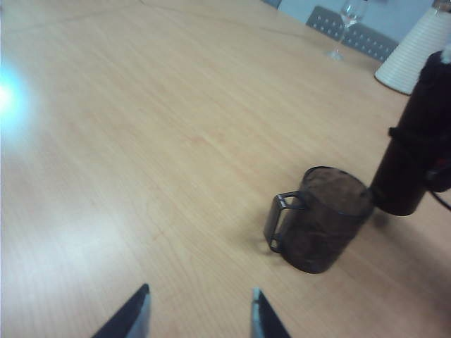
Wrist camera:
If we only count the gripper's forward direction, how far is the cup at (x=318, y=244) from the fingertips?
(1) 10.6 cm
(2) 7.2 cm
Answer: 1
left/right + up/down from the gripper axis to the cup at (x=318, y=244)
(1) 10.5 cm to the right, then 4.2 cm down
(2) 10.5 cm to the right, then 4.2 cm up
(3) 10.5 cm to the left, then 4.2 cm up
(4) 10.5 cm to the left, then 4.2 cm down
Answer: 1
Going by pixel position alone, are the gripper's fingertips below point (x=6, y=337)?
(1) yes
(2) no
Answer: 2
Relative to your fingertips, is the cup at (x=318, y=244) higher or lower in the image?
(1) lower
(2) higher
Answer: 2
